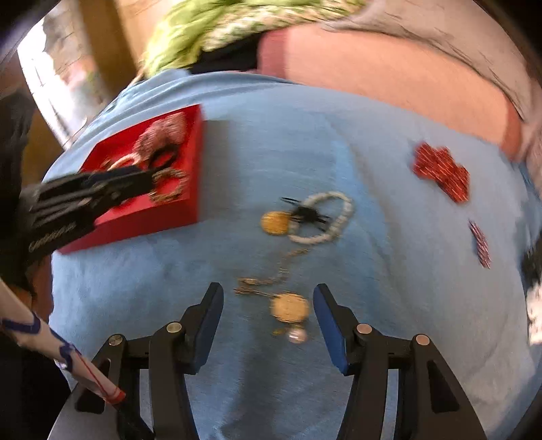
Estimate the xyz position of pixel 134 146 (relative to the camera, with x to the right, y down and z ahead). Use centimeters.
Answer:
(-24.6, -16.2, 30.2)

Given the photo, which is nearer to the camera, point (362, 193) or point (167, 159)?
point (362, 193)

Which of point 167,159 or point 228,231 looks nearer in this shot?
point 228,231

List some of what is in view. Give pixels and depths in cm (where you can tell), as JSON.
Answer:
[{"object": "gold pendant necklace", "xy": [291, 306]}, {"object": "gold coin", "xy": [274, 223], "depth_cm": 18.9}]

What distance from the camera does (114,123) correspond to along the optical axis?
15.09 inches

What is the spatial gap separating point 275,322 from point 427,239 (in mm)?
169

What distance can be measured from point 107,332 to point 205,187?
0.193 metres

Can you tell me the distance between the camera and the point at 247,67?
19.13 inches

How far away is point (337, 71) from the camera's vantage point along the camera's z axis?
1.209 feet

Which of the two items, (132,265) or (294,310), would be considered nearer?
(294,310)

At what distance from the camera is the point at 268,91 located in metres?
0.382

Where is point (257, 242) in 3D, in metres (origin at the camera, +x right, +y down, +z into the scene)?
(-0.008, 0.008, 0.182)

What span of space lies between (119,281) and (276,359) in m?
0.167

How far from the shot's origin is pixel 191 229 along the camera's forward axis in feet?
0.644

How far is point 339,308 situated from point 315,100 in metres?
0.393

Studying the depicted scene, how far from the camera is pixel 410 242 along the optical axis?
0.166 m

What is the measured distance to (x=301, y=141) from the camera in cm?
25.9

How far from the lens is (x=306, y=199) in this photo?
205 mm
